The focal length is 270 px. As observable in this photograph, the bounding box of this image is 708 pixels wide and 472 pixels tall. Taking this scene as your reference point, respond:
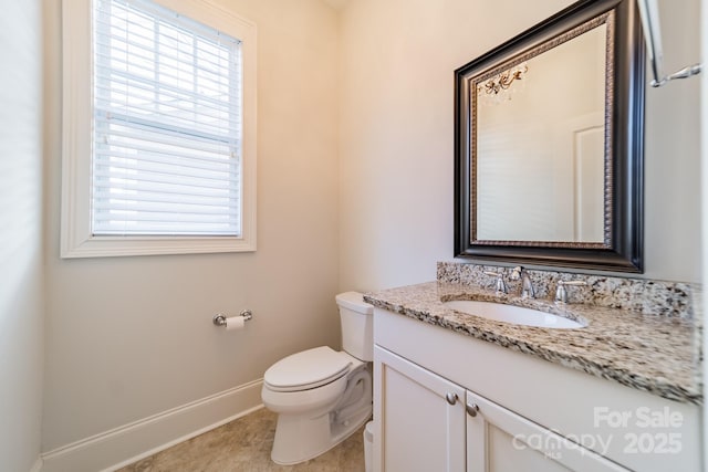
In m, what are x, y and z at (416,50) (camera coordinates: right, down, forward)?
(0.35, -1.04, 1.52)

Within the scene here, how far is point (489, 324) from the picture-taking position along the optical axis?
2.38 feet

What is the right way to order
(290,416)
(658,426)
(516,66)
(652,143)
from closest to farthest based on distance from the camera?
1. (658,426)
2. (652,143)
3. (516,66)
4. (290,416)

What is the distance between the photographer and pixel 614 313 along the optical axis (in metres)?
0.81

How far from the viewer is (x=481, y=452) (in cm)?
70

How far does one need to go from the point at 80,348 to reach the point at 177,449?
69 cm

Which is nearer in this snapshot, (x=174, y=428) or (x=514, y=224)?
(x=514, y=224)

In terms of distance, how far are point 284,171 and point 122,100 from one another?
872 mm

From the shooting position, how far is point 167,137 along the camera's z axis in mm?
1455

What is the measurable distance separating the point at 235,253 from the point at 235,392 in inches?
33.2

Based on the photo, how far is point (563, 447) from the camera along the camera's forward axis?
1.85 ft

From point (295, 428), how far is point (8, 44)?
181 centimetres

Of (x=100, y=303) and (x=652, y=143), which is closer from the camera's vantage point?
(x=652, y=143)

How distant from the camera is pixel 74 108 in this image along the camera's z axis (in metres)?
1.20

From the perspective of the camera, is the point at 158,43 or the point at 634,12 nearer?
the point at 634,12

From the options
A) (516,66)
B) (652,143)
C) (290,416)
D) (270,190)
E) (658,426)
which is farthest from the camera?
(270,190)

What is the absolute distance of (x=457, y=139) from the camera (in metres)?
1.32

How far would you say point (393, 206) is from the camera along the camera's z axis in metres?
1.67

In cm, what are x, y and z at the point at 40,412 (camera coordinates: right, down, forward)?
(-132, 75, 115)

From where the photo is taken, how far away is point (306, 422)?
136 cm

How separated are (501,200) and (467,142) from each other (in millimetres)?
326

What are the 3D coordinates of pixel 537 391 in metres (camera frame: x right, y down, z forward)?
(0.40, 0.34, 0.60)

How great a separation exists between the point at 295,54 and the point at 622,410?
7.51 ft
